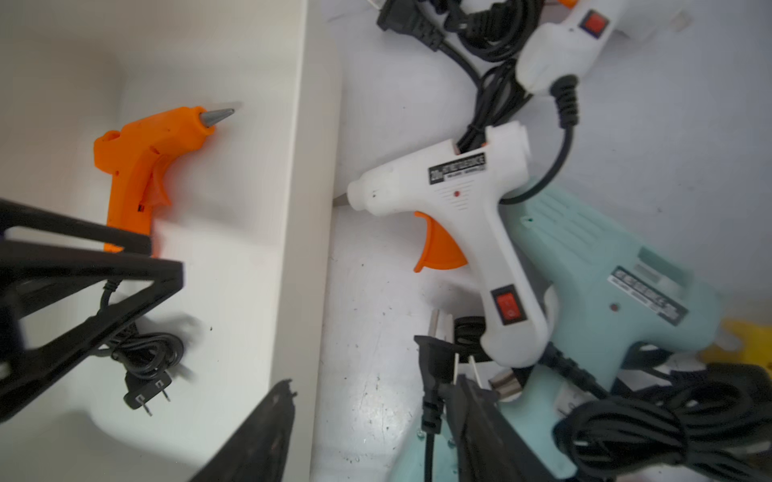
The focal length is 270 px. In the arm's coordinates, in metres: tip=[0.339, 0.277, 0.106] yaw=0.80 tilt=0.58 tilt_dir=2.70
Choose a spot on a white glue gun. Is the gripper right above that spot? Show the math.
White glue gun: at (440, 183)
Going straight down, the gripper lands at: (405, 333)
Gap right in the image: about 0.023 m
Gap up in the image: about 0.084 m
Image right, in the arm's axes = (cos(yaw), sin(yaw)) = (cos(0.80), sin(0.80)) = (0.697, 0.717)
Image up, in the arm's axes = (-sin(yaw), cos(yaw)) = (-0.717, 0.697)
Move = gap right * image right + gap up * image up = 0.023 * (0.697, 0.717) + 0.084 * (-0.717, 0.697) = (-0.044, 0.075) m
Target = tip + move = (0.339, 0.277) + (-0.044, 0.075) = (0.295, 0.352) m
Distance to move = sqrt((-0.044)^2 + 0.075^2) = 0.087 m
Lined up (within 0.02 m)? 0.087 >= 0.02, so no
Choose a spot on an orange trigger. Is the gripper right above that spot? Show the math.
Orange trigger: at (440, 256)
Going straight down, the gripper lands at: (405, 333)
Gap right in the image: about 0.023 m
Gap up in the image: about 0.048 m
Image right, in the arm's axes = (cos(yaw), sin(yaw)) = (cos(0.80), sin(0.80)) = (0.697, 0.717)
Image up, in the arm's axes = (-sin(yaw), cos(yaw)) = (-0.717, 0.697)
Move = gap right * image right + gap up * image up = 0.023 * (0.697, 0.717) + 0.048 * (-0.717, 0.697) = (-0.018, 0.050) m
Target = tip + move = (0.339, 0.277) + (-0.018, 0.050) = (0.321, 0.327) m
Distance to move = sqrt((-0.018)^2 + 0.050^2) = 0.053 m
Lined up (within 0.02 m)? 0.053 >= 0.02, so no
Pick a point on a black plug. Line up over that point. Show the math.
Black plug: at (143, 389)
Going straight down, the gripper lands at: (405, 333)
Gap right in the image: about -0.195 m
Gap up in the image: about -0.045 m
Image right, in the arm's axes = (cos(yaw), sin(yaw)) = (cos(0.80), sin(0.80)) = (0.697, 0.717)
Image up, in the arm's axes = (-sin(yaw), cos(yaw)) = (-0.717, 0.697)
Move = gap right * image right + gap up * image up = -0.195 * (0.697, 0.717) + (-0.045) * (-0.717, 0.697) = (-0.104, -0.171) m
Target = tip + move = (0.339, 0.277) + (-0.104, -0.171) = (0.235, 0.106) m
Distance to move = sqrt((-0.104)^2 + (-0.171)^2) = 0.200 m
Lined up to begin with (within 0.02 m)? 0.200 >= 0.02, so no
